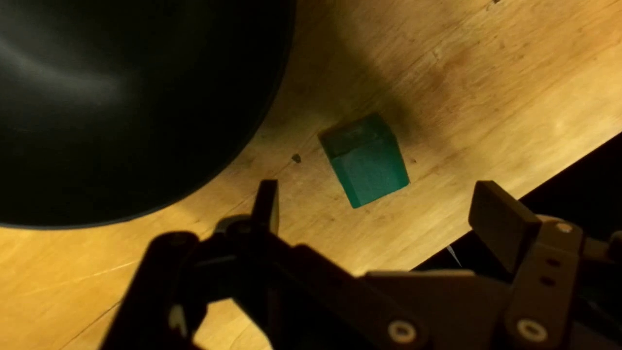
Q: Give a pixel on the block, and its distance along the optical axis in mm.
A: <372, 163>, 201 millimetres
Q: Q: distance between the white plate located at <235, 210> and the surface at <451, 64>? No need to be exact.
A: not in the image
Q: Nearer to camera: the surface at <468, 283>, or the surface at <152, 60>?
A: the surface at <468, 283>
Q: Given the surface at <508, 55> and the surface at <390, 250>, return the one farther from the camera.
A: the surface at <390, 250>
